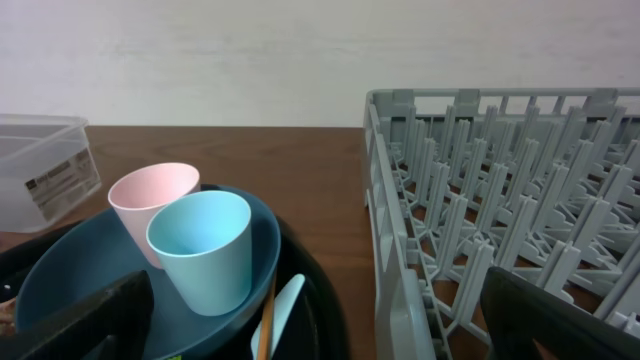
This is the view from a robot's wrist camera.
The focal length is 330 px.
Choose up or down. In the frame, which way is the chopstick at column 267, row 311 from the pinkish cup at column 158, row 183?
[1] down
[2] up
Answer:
1
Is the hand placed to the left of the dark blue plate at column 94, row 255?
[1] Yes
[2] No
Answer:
2
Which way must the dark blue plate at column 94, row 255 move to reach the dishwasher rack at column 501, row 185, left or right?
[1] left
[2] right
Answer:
2
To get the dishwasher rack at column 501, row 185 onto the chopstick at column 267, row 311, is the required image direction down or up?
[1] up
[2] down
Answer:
2
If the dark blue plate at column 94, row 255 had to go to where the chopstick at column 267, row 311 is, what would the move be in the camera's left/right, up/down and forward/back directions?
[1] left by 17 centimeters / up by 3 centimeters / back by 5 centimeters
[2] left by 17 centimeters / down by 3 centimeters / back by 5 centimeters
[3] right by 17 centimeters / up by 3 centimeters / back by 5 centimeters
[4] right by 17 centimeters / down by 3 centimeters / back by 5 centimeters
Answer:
4
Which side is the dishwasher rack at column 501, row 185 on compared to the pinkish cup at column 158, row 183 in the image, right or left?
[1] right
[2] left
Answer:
1
